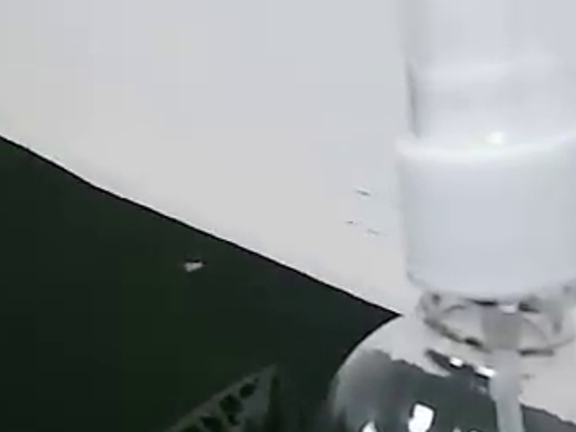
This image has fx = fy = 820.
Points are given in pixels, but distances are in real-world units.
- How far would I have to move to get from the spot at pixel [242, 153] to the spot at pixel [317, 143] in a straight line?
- It's about 4.0cm.
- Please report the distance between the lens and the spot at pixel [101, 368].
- The spot at pixel [101, 368] sits about 26.3cm away.
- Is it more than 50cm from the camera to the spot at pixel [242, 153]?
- no
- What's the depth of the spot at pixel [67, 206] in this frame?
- About 36.5cm.
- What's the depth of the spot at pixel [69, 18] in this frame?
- Depth: 40.6cm.
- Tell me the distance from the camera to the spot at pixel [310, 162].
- Estimated at 33.6cm.
